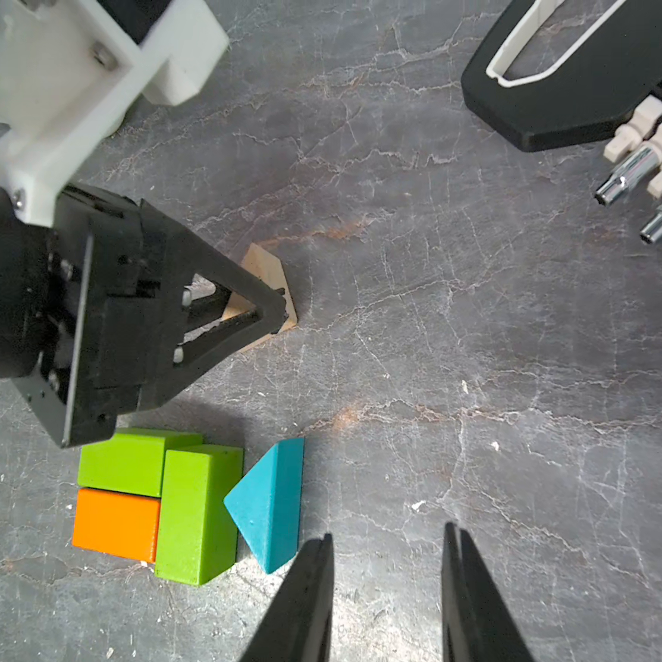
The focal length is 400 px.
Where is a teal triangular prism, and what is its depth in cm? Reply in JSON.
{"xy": [269, 507], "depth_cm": 19.7}
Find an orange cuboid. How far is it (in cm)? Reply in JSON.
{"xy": [115, 523], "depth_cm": 22.3}
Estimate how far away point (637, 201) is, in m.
0.193
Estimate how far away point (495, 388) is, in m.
0.201
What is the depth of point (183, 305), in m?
0.150
